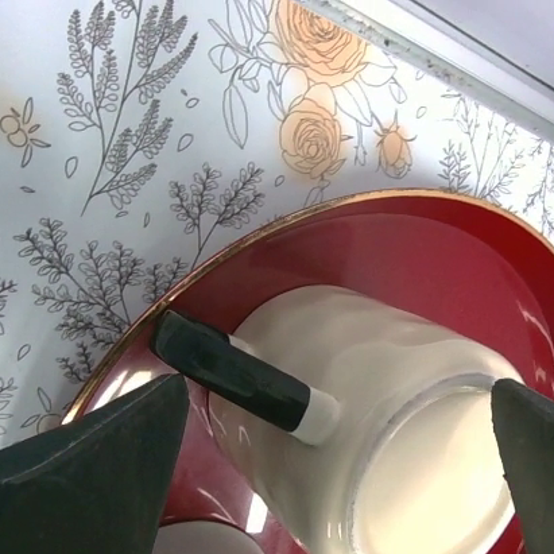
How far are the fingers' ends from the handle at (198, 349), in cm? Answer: 4.0
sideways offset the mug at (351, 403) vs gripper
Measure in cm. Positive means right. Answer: 0.4
